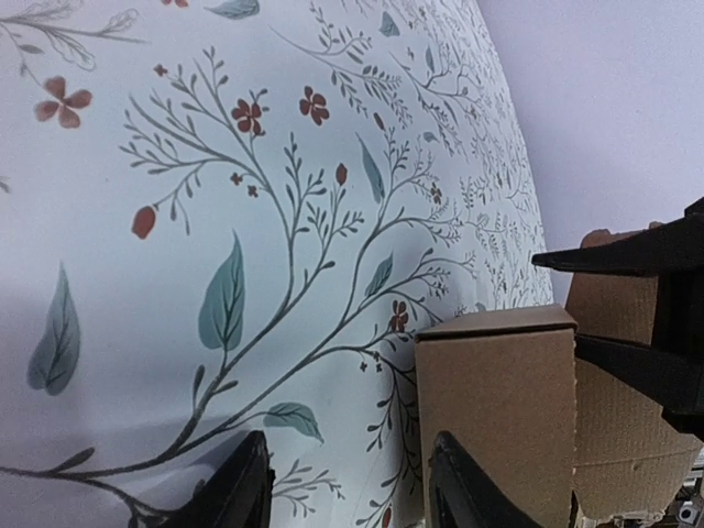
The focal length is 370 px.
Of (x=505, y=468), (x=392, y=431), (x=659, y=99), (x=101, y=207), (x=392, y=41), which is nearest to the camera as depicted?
(x=101, y=207)

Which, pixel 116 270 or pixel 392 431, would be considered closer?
pixel 116 270

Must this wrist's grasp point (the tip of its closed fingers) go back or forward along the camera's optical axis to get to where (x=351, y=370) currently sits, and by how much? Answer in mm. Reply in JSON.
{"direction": "forward", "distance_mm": 40}

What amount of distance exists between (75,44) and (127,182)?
0.132 feet

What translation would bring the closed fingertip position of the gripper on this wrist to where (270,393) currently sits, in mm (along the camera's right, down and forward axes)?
(-23, -13, 10)

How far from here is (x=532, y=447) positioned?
0.114 meters

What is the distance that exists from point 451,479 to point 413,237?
0.420 ft

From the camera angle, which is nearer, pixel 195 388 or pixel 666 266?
pixel 195 388

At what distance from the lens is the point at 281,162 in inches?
4.73

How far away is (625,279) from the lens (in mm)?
135

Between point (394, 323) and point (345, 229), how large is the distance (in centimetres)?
4.8

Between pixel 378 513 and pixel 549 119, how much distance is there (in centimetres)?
66.9

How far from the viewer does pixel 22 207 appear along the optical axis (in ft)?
0.187

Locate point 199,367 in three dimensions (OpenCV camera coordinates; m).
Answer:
(-0.037, 0.028, 0.087)

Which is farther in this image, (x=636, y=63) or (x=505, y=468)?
(x=636, y=63)

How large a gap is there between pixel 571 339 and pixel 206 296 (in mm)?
117

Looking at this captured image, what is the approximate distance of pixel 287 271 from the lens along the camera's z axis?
0.116 m

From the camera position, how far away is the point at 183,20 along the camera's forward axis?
0.093 meters

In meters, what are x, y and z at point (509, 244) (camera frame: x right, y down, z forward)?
(0.160, -0.013, 0.350)

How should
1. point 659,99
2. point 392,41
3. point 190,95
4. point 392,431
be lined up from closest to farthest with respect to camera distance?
point 190,95 → point 392,431 → point 392,41 → point 659,99

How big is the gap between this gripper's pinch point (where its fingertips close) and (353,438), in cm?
3.8

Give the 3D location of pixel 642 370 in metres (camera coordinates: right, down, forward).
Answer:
(0.110, 0.042, 0.106)

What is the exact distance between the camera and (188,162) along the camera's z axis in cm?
9.2

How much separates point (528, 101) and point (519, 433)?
2.133 feet

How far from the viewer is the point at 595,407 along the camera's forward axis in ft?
0.411

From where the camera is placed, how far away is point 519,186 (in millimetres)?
448

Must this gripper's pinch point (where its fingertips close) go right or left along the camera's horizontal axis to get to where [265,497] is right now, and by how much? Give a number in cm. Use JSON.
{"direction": "left", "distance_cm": 2.3}
